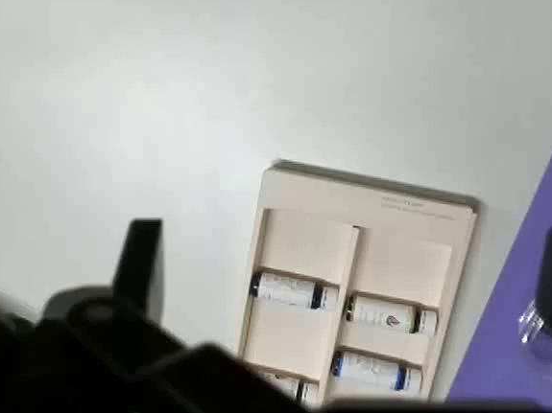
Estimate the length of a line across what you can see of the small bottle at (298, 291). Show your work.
True size ≈ 8.2 cm
Edge pixels: (250, 282), (337, 299)
Size in the image = sqrt((337 - 250)^2 + (299 - 282)^2) = 89 px
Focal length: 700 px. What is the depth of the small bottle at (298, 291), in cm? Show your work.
Distance = focal length * true size / size in the image = 700 * 8.2 / 89 = 64.5 cm
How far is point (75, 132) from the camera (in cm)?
69.9
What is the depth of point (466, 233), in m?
0.60
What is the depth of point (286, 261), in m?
0.66
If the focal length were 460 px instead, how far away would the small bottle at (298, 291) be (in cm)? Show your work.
Distance = focal length * true size / size in the image = 460 * 8.2 / 89 = 42.4 cm
